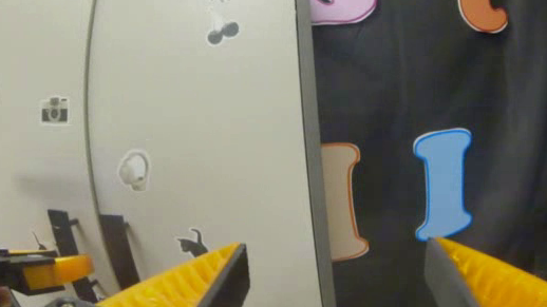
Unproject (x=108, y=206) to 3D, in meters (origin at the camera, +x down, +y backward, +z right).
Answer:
(0.070, -0.338, -0.181)

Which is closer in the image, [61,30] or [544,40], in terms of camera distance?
[61,30]

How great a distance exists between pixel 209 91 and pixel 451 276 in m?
0.284

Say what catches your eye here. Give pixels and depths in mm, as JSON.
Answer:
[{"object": "pale shoe cabinet", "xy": [185, 87], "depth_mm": 329}]

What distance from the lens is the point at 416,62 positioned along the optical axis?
644 mm

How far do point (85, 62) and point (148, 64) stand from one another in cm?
8.3

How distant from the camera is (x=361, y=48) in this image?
0.646 metres

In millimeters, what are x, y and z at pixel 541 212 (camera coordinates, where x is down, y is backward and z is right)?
(210, -679, 680)

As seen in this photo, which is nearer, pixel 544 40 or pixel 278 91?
pixel 278 91

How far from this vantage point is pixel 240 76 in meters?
0.327

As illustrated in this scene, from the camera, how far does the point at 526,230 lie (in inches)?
27.06

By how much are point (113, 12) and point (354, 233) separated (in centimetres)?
61.7

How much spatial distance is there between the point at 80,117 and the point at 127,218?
0.430ft

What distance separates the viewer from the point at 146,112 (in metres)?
0.331

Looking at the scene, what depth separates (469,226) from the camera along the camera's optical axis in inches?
27.02

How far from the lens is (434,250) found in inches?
5.16

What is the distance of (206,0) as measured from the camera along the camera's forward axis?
1.073 ft

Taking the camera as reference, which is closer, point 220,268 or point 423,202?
point 220,268
